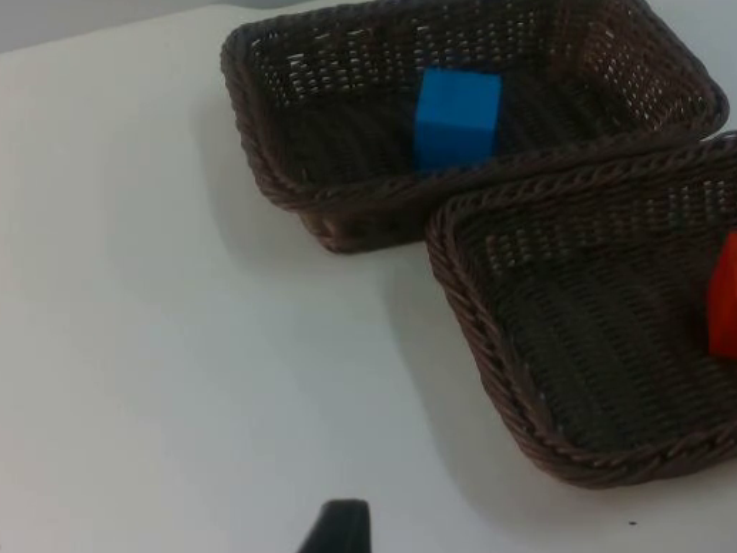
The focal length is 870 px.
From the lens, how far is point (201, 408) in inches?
18.74

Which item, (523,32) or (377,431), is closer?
(377,431)

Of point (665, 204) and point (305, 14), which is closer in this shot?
point (665, 204)

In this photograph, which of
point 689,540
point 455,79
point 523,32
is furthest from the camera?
point 523,32

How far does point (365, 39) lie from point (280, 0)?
19.3 centimetres

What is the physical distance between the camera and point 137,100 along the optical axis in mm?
667

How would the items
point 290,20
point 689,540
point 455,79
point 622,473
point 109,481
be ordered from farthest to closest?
point 290,20, point 455,79, point 109,481, point 689,540, point 622,473

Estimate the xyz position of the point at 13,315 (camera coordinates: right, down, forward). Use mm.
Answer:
(-208, 23, 524)

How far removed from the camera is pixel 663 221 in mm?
527

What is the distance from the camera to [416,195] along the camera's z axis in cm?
49.4

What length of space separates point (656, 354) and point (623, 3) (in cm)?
27.5

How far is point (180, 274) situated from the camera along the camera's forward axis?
21.42 inches

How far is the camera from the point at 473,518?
0.428m

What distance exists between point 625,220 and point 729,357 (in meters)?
0.100

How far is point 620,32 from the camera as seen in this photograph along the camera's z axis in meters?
0.622

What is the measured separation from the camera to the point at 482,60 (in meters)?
0.648

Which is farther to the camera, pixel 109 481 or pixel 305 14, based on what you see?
pixel 305 14

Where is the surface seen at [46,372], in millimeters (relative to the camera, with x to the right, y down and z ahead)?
(-179, 54, 495)

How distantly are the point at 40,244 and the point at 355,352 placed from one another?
21.9 centimetres

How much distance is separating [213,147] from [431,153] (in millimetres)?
167

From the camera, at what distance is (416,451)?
45.4cm

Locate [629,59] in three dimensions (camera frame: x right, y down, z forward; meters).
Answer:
(0.181, -0.151, 0.614)

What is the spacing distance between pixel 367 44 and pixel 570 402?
0.301 meters
